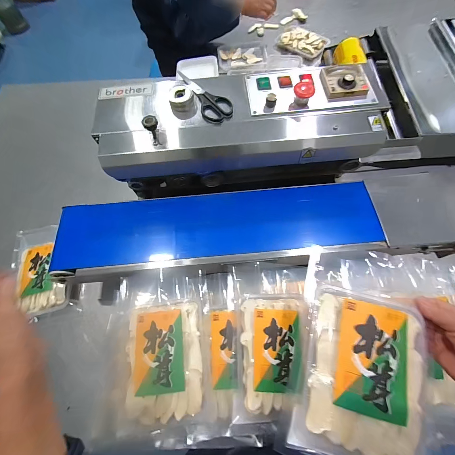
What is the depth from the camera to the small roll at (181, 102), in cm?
43.1
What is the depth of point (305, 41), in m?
0.854
